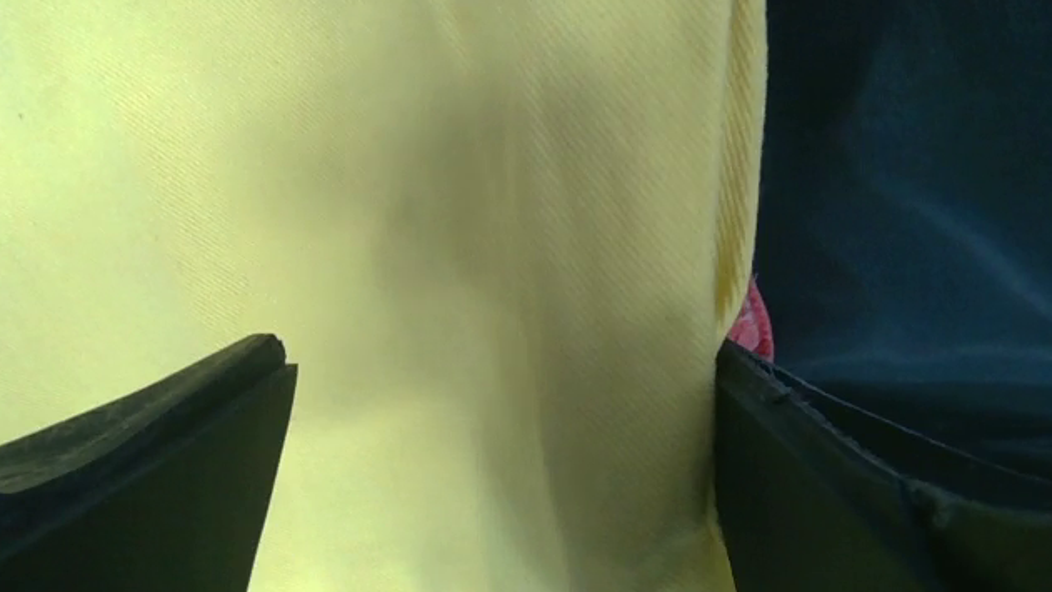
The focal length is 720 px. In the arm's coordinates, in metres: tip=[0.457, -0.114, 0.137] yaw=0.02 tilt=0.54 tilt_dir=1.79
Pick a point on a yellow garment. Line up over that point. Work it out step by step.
Yellow garment: pixel (334, 102)
Spot straight below the gripper: (507, 300)
Gap right in the image ≈ -0.040 m
Gap up in the image ≈ 0.046 m
Image right, in the arm's axes = (cos(yaw), sin(yaw)) = (cos(0.02), sin(0.02)) = (1.000, 0.020)
Image up, in the arm's axes = (-sin(yaw), cos(yaw)) = (-0.020, 1.000)
Move = gap right × image right + gap up × image up = -0.040 × (1.000, 0.020) + 0.046 × (-0.020, 1.000) = (-0.041, 0.045) m
Target = tip + move = (0.457, -0.114) + (-0.041, 0.045) = (0.416, -0.069) m
Length of the move = √((-0.041)² + 0.045²) = 0.061 m
Already lined up (within 0.02 m)? 0.061 ≥ 0.02, so no
